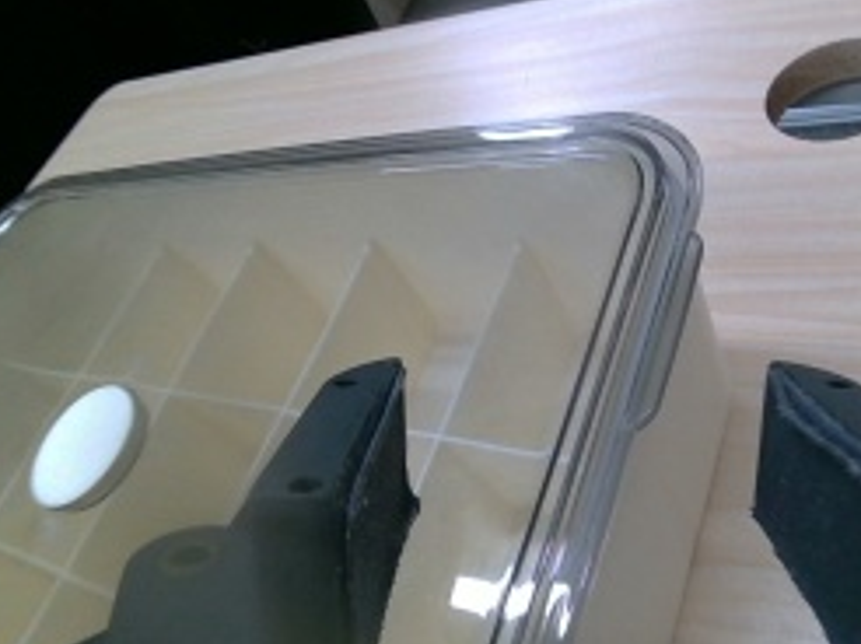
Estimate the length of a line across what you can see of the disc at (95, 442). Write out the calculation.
Actual span ≈ 3.5 cm
Endpoints: (36, 502), (138, 400)
Apparent span = √((138 − 36)² + (502 − 400)²) = 144 px
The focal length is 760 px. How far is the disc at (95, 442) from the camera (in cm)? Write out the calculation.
Distance = focal length × actual span / apparent span = 760 × 3.5 / 144 = 18.5 cm
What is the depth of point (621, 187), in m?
0.179
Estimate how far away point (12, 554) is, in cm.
24.8
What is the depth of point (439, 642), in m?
0.201
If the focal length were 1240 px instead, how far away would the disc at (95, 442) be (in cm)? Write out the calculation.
Distance = focal length × actual span / apparent span = 1240 × 3.5 / 144 = 30.1 cm
